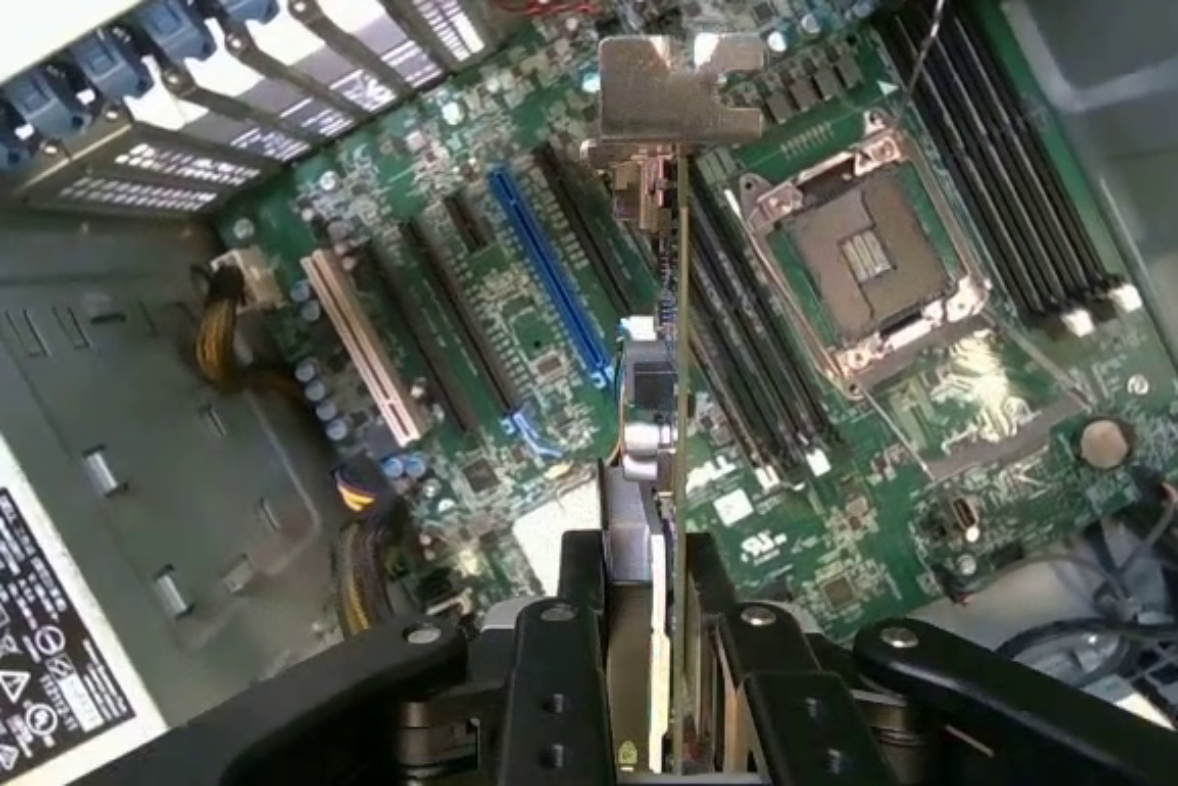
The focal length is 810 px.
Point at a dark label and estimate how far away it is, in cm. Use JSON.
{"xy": [23, 689], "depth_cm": 19.4}
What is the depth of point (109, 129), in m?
0.222
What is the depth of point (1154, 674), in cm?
31.5
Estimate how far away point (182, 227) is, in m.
0.322
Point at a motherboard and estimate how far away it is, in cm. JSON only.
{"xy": [936, 382], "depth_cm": 32.5}
